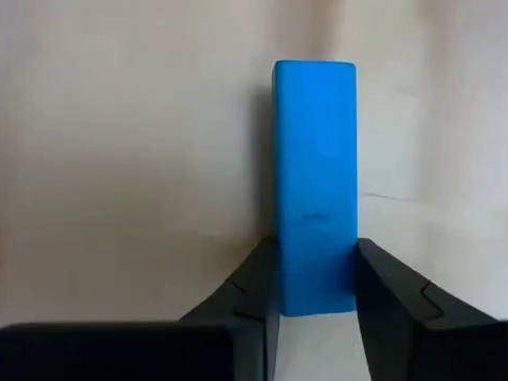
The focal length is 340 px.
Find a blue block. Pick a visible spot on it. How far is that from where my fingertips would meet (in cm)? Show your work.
Where the fingertips would meet: at (318, 250), depth ≈ 10.9 cm
Blue block: at (315, 84), depth ≈ 9.7 cm
Forward = object depth - fingertip depth = 9.7 - 10.9 = -1.2 cm
Right of the fingertips ≈ -0.2 cm
Down from the fingertips ≈ -4.9 cm
Straight-line distance = √(forward² + right² + down²) = √((-1.2)² + (-0.2)² + (-4.9)²) = 5.0 cm
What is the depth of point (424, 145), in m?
0.135
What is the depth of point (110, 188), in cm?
10.3
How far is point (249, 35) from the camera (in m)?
0.115
